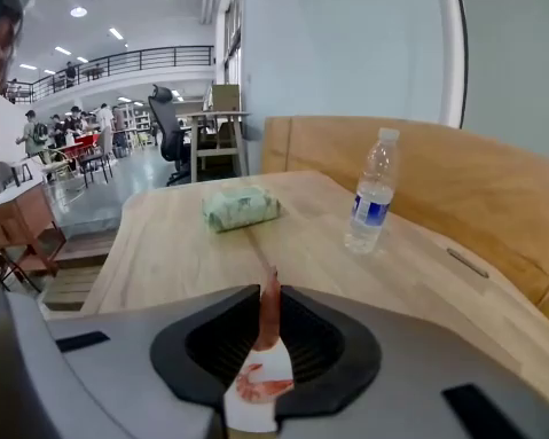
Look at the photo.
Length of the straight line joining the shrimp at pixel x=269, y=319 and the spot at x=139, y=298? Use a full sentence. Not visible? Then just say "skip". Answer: The vector from the shrimp at pixel x=269, y=319 to the spot at x=139, y=298 has a length of 23.4 centimetres.
